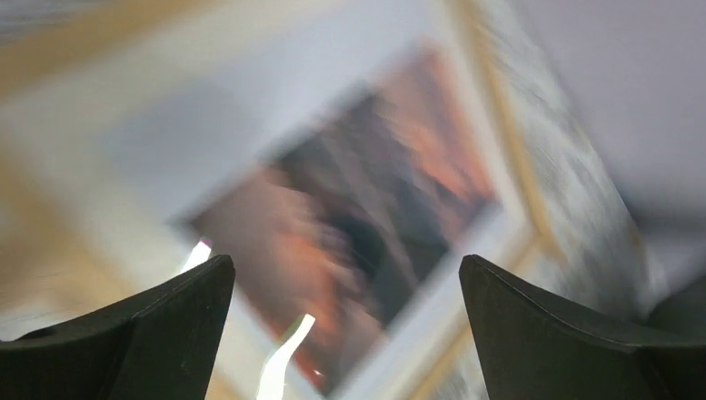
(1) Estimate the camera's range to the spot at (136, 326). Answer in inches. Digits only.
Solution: 3.1
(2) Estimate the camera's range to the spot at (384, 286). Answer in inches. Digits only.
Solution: 14.5
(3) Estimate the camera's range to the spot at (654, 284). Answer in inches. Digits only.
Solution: 30.6
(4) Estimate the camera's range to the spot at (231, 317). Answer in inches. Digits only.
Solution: 11.2
